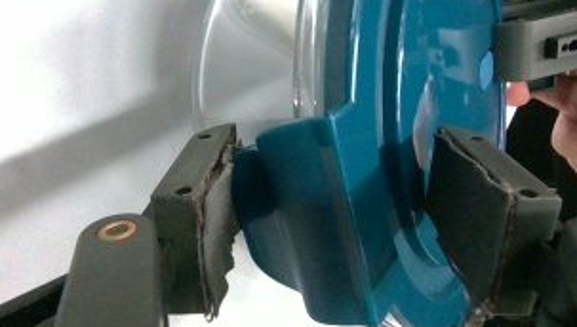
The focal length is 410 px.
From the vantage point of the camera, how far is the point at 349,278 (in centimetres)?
9.0

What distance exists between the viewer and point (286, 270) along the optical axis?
104mm

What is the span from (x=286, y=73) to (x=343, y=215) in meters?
0.127

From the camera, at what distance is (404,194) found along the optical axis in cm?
9.8

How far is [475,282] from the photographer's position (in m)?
0.084

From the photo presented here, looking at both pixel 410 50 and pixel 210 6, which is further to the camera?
pixel 210 6

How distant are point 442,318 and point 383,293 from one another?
0.043 m

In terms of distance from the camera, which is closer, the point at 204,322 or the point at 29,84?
the point at 29,84

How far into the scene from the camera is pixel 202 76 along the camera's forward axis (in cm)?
16.5

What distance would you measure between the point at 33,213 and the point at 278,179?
0.073 metres

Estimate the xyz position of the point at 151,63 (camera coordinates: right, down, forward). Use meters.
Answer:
(-0.050, -0.037, 0.151)

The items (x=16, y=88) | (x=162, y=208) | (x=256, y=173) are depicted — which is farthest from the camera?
(x=16, y=88)

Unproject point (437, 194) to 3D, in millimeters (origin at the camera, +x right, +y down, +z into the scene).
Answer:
(36, 8, 100)

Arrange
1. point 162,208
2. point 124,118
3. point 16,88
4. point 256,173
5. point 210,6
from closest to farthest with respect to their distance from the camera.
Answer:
point 162,208 → point 256,173 → point 16,88 → point 124,118 → point 210,6

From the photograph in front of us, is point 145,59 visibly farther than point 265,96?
No

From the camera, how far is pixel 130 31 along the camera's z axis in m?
0.148

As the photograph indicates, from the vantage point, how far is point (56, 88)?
0.127 m

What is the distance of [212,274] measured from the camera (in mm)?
80

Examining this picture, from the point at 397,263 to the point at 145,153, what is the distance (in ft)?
0.297

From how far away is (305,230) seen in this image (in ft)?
0.298

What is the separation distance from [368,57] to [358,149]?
2.0cm

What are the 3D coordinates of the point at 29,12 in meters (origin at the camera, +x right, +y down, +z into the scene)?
(-0.080, -0.047, 0.126)
